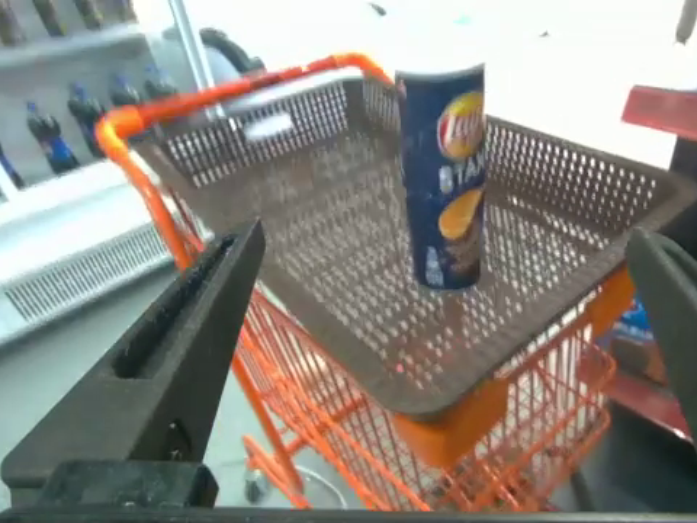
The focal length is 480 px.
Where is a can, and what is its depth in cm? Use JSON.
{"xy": [443, 169], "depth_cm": 36.5}
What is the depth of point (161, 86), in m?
1.637
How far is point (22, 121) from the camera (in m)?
1.439
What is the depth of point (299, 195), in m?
0.609
